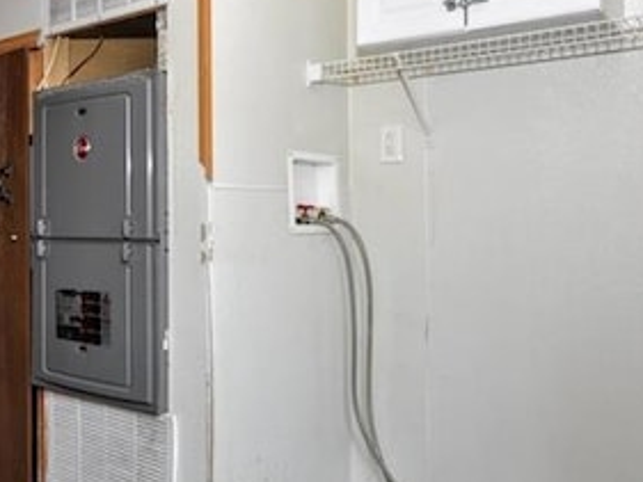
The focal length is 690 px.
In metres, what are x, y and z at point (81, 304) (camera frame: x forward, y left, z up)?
(2.14, 0.74, -0.19)

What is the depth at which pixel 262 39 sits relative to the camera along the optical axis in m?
2.04

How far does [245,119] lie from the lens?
1997mm

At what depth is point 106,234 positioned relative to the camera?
6.71ft

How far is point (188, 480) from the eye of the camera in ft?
6.36

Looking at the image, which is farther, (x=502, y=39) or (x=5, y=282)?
(x=5, y=282)

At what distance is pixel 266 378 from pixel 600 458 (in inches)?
39.1

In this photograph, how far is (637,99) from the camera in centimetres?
196

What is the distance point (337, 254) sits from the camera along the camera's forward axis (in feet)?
7.83

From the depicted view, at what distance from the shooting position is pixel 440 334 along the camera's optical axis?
7.56ft

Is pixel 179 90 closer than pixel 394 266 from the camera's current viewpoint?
Yes

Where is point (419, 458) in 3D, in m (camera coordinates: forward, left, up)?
(2.37, -0.32, -0.72)

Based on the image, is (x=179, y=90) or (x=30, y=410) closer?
(x=179, y=90)

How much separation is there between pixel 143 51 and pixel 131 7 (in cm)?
39

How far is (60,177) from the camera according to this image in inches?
84.8

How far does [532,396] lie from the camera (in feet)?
7.09

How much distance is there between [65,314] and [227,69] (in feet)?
3.07

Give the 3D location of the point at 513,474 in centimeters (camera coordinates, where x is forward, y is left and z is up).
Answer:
(221, -59, -71)

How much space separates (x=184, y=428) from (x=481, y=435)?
37.1 inches

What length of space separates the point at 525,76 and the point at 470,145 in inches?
10.5

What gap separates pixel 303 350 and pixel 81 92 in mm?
1061
